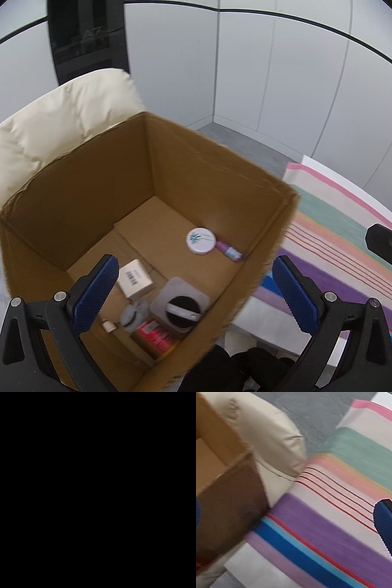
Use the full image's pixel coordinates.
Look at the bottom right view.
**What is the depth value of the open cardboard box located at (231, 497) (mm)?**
Approximately 235 mm.

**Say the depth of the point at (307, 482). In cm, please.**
Approximately 36.8 cm.

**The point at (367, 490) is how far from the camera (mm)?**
Approximately 356 mm.

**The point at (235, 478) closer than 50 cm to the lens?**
Yes.

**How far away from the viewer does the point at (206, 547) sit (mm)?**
Approximately 282 mm.

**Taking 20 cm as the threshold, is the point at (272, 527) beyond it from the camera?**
Yes.

